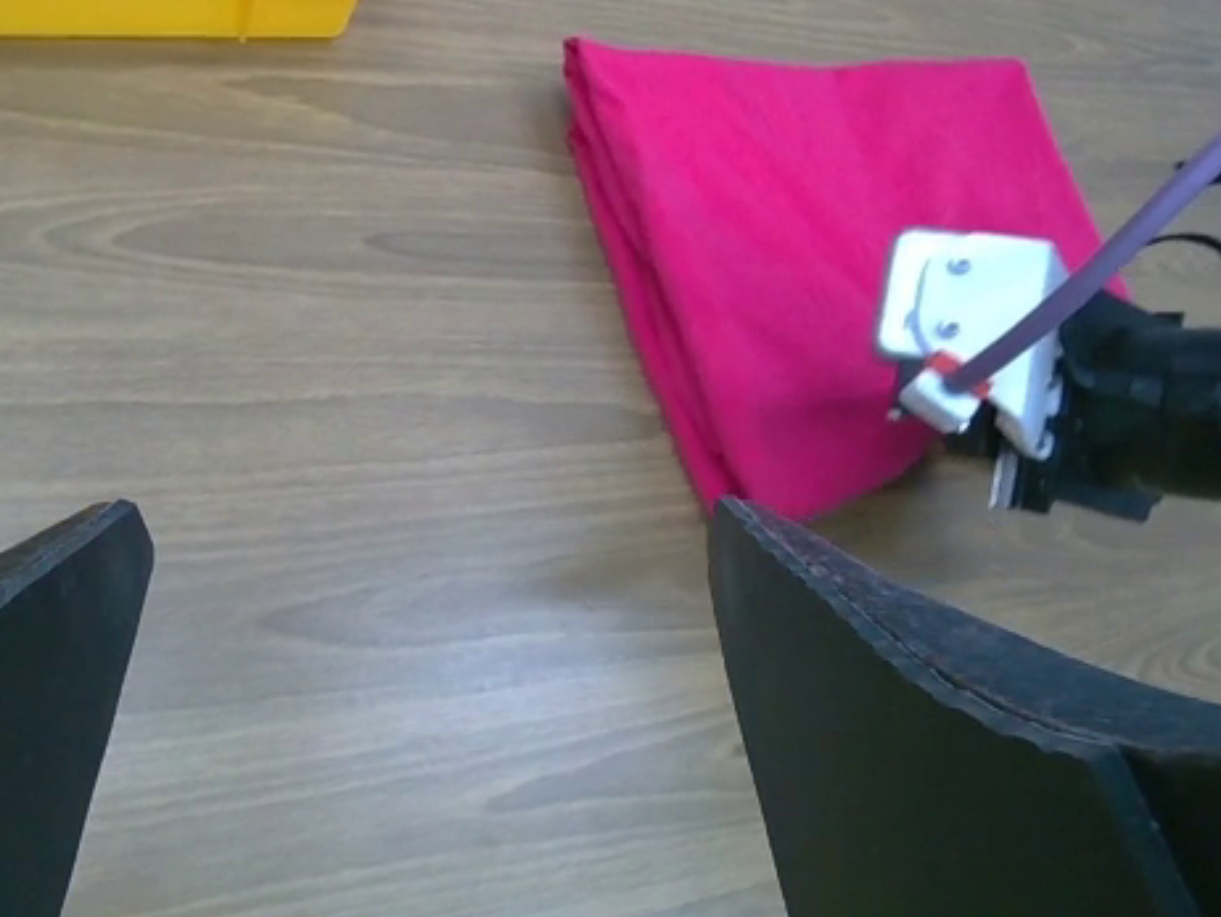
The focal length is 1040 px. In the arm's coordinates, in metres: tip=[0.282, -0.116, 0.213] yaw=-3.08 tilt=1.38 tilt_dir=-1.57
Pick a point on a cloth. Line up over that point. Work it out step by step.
Cloth: at (751, 188)
Spot straight below the gripper: (237, 751)
Gap right in the image ≈ 0.207 m
Gap up in the image ≈ 0.256 m
Image right, in the arm's axes = (cos(yaw), sin(yaw)) = (cos(-3.08), sin(-3.08)) = (-0.998, -0.062)
Image up, in the arm's axes = (-sin(yaw), cos(yaw)) = (0.062, -0.998)
Move = gap right × image right + gap up × image up = 0.207 × (-0.998, -0.062) + 0.256 × (0.062, -0.998) = (-0.191, -0.268) m
New position = tip + move = (0.282, -0.116) + (-0.191, -0.268) = (0.091, -0.384) m
Distance to move = √((-0.191)² + (-0.268)²) = 0.329 m
Lined up to begin with (within 0.02 m)? 0.329 ≥ 0.02, so no
